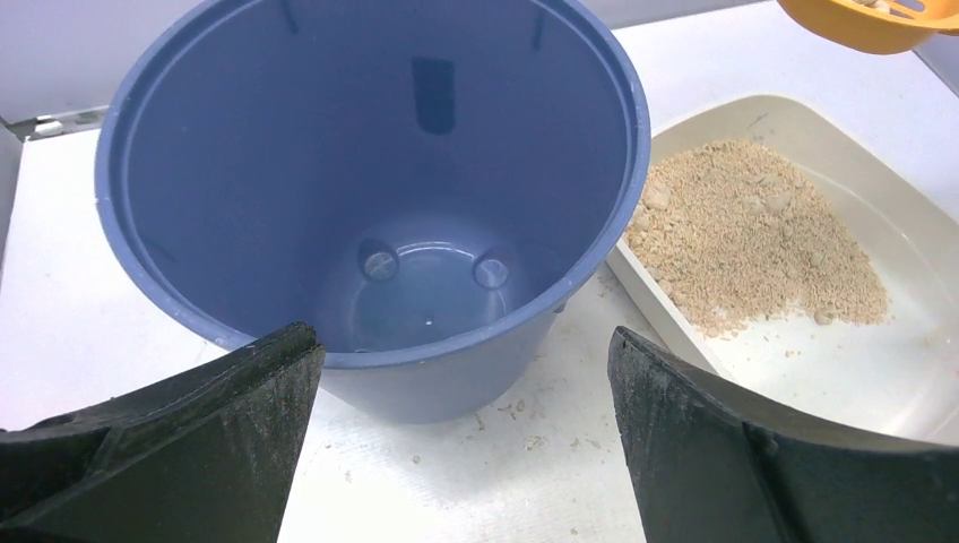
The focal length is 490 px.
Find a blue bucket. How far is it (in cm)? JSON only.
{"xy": [374, 170], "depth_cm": 41.4}
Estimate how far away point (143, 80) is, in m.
0.23
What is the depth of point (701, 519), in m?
0.09
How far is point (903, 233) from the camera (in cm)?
46.1
